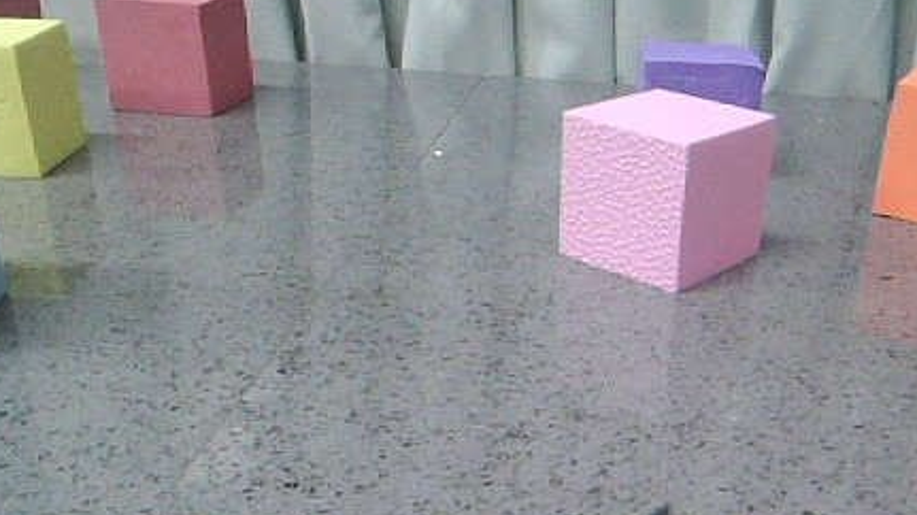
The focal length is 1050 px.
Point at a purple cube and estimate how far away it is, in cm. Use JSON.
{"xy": [724, 73], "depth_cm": 51.2}
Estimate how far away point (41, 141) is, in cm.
48.4
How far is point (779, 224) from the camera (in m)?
0.482
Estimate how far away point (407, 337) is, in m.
0.359
